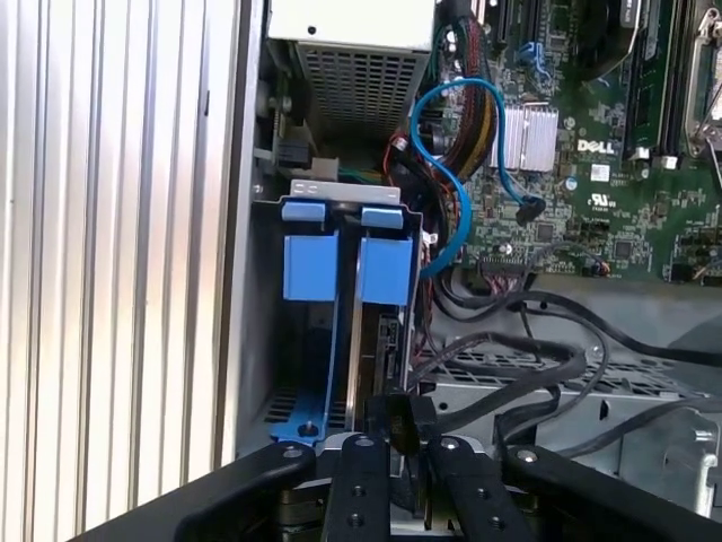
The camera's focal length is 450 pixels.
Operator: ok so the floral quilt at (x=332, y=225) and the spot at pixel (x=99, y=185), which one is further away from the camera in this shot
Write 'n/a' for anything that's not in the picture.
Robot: n/a
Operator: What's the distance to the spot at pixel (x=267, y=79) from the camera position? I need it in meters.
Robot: 0.189
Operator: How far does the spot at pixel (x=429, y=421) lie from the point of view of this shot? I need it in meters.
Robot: 0.137
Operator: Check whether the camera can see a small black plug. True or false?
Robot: true
